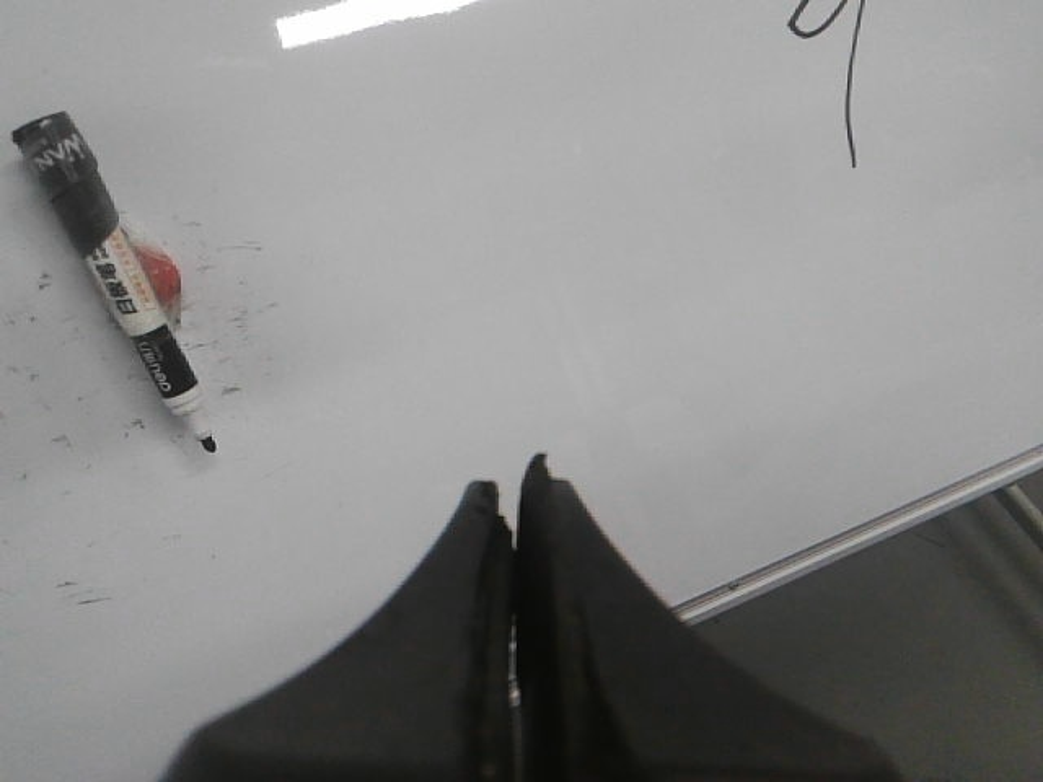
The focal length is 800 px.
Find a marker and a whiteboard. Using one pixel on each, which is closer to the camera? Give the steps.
Marker: pixel (52, 145), depth: about 27.3 cm
Whiteboard: pixel (479, 237), depth: about 36.0 cm
Comparison: 27.3 < 36.0
Closer to the camera: marker
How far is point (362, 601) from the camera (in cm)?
40.0
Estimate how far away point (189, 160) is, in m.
0.313
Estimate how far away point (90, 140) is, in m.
0.300
